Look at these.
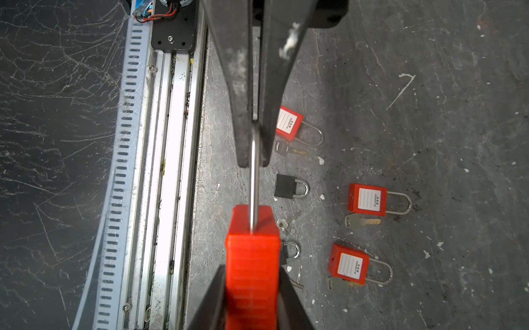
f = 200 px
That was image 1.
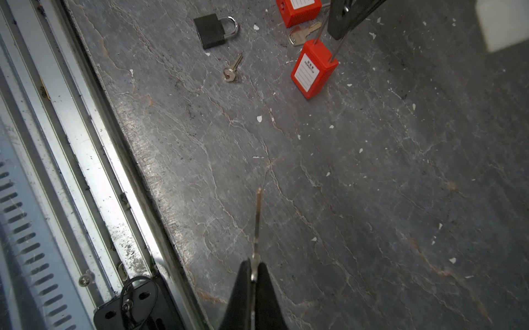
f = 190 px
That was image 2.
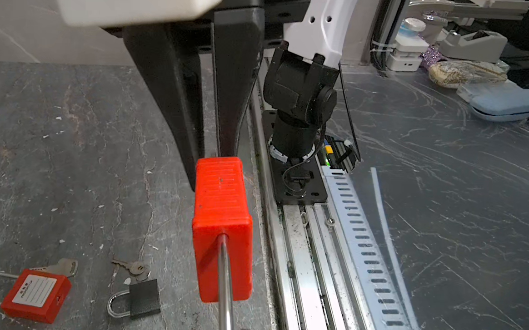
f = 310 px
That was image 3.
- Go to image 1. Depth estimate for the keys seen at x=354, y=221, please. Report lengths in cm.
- Looking through the camera, the keys seen at x=354, y=221 is about 31.6cm away.
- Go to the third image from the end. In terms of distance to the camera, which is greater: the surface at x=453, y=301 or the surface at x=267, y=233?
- Between the surface at x=453, y=301 and the surface at x=267, y=233, the one lying at greater depth is the surface at x=453, y=301.
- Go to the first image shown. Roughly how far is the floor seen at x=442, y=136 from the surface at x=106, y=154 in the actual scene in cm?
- Going straight from the floor seen at x=442, y=136 to the surface at x=106, y=154 covers 52.8cm.
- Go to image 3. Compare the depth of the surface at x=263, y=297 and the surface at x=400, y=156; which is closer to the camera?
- Between the surface at x=400, y=156 and the surface at x=263, y=297, the nearer to the camera turns out to be the surface at x=263, y=297.
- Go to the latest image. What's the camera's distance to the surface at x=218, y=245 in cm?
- Relative to the camera, the surface at x=218, y=245 sits at a depth of 10.2cm.
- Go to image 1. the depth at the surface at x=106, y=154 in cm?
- Along the camera's viewing axis, the surface at x=106, y=154 is 30.8cm out.
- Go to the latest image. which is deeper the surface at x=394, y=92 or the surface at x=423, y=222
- Between the surface at x=394, y=92 and the surface at x=423, y=222, the greater distance from the camera belongs to the surface at x=394, y=92.
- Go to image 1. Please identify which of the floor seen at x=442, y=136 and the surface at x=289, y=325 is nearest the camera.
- Of the two, the floor seen at x=442, y=136 and the surface at x=289, y=325, the one nearest the camera is the surface at x=289, y=325.
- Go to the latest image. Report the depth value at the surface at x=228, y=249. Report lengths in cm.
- The surface at x=228, y=249 appears at a camera distance of 10.0cm.
